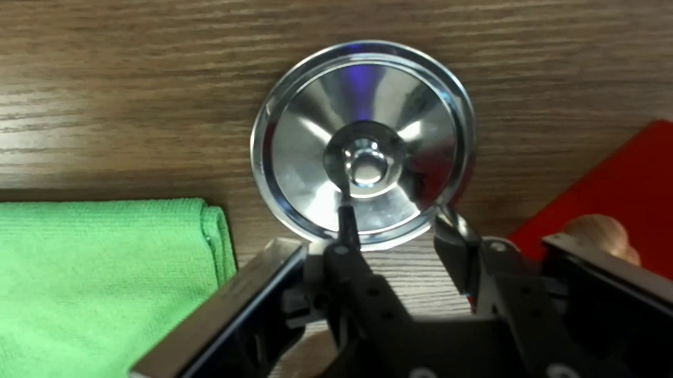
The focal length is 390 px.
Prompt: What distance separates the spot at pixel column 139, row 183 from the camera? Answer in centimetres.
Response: 17.7 centimetres.

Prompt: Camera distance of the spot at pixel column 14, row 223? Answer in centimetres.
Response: 17.0 centimetres.

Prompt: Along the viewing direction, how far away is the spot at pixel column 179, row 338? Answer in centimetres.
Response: 8.4 centimetres.

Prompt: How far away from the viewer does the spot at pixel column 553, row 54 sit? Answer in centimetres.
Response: 15.4 centimetres.

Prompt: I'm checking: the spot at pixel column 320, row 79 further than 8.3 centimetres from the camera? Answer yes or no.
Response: Yes.

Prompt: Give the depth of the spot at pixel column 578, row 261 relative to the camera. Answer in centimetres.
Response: 11.2 centimetres.

